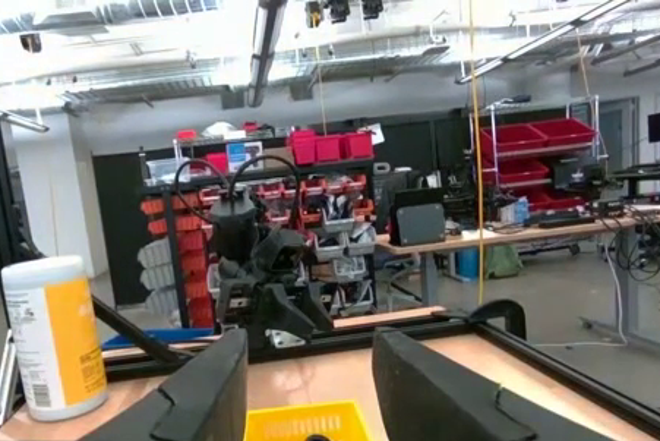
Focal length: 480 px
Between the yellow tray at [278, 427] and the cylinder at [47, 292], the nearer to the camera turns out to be the yellow tray.
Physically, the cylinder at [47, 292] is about 213 millimeters in length.
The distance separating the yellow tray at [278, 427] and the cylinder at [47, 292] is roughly 350 millimeters.
